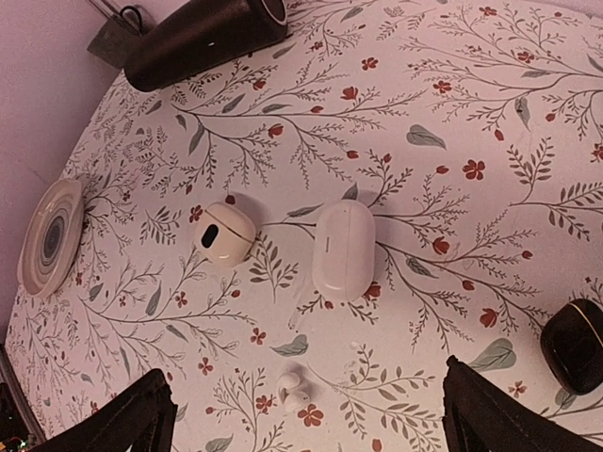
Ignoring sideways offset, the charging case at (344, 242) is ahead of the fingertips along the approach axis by 0.110 m.
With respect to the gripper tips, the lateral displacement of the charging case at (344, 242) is 0.025 m right.
